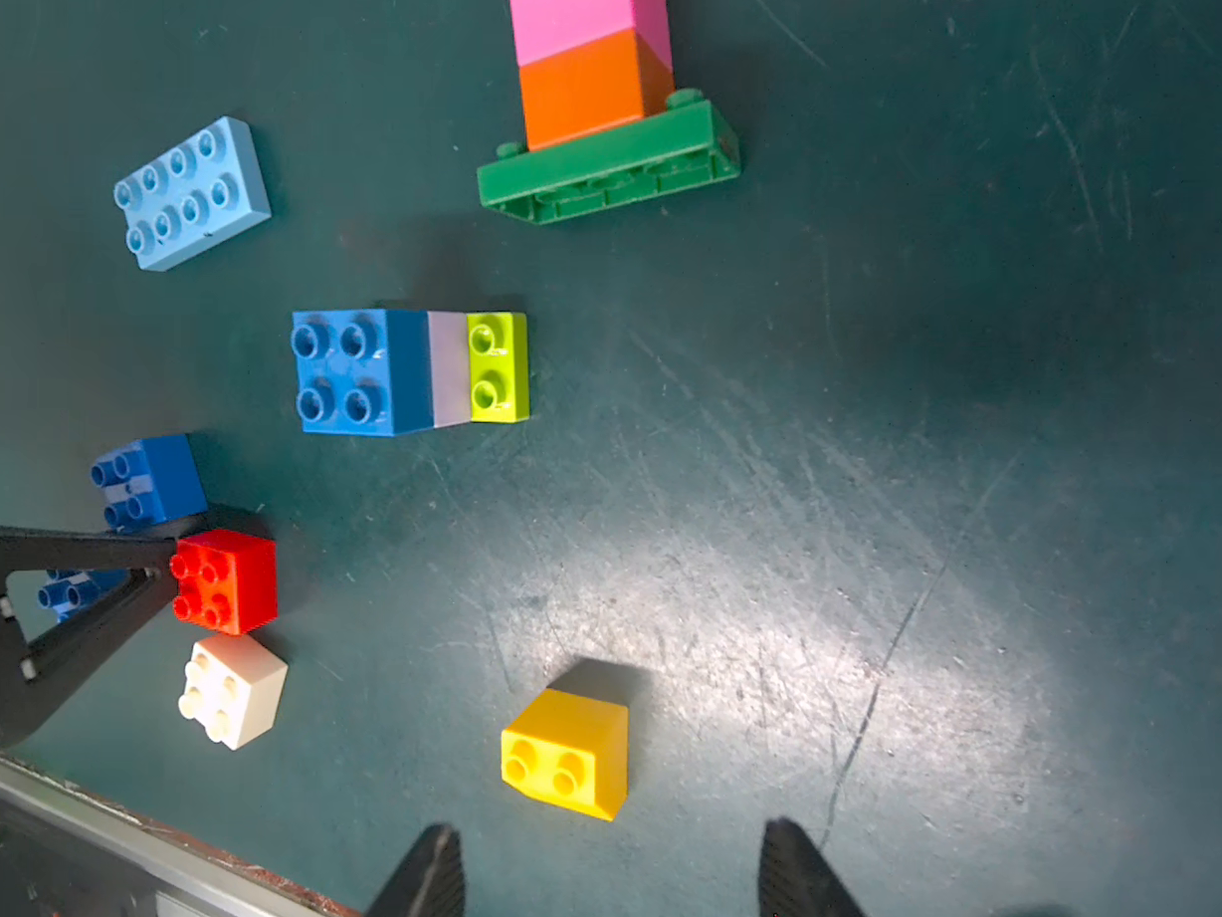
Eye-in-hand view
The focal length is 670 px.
Prompt: If you slide a sheet of paper up over the printed photo from its bottom edge, which of the yellow brick near <568, 740> or the blue brick near <190, 196> gets hidden first?
Response: the yellow brick

Prompt: If a scanner bar swept this photo starting at its right side, which would it pass over sooner, the yellow brick near <568, 740> or the blue brick near <190, 196>?
Response: the yellow brick

Prompt: Which way should the wrist shift in the image, left or right, to go from hovering above the blue brick near <190, 196> to hovering above the yellow brick near <568, 740>?
Response: right

